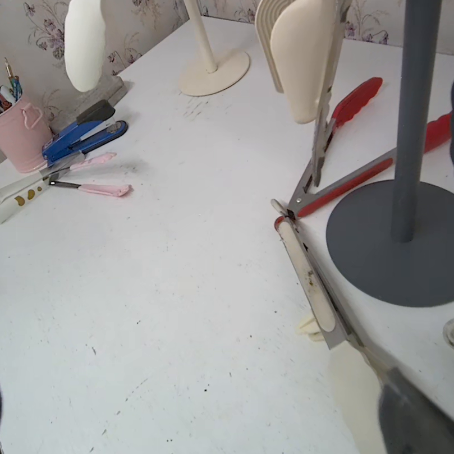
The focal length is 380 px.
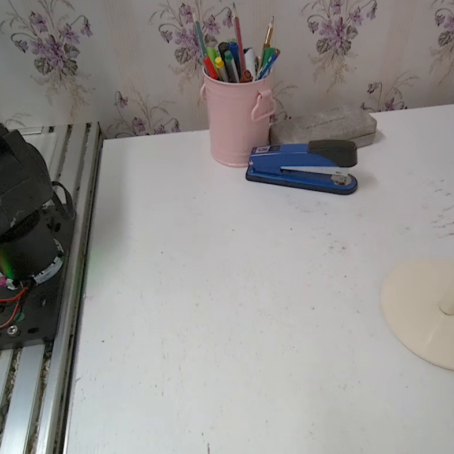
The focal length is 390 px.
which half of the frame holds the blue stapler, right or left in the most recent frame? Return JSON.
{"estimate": "right"}

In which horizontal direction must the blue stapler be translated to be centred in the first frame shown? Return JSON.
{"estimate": "right"}

